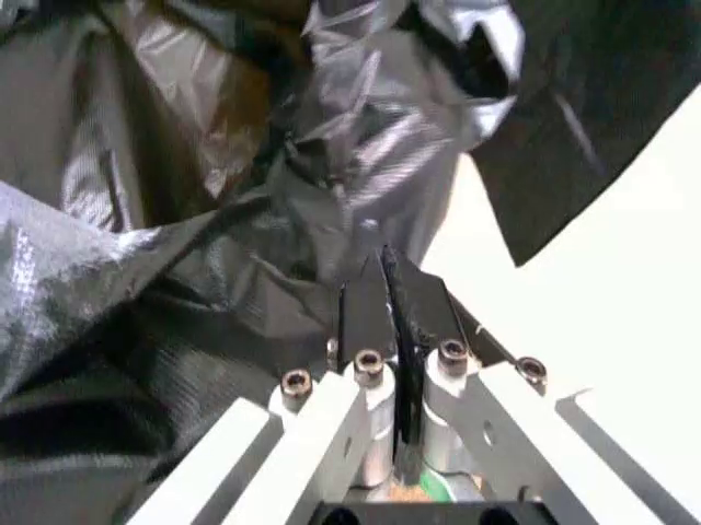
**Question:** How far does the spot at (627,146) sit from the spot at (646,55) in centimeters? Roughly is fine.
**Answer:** 5

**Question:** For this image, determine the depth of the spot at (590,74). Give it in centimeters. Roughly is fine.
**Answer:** 31

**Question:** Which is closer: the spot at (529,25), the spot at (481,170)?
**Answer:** spot at (529,25)

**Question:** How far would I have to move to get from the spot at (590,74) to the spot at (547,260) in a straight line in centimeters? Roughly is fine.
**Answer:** 20

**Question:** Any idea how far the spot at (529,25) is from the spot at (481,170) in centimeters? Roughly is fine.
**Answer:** 13

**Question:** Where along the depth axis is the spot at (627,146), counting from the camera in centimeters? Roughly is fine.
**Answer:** 30

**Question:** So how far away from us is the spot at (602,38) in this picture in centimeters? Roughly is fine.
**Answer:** 31

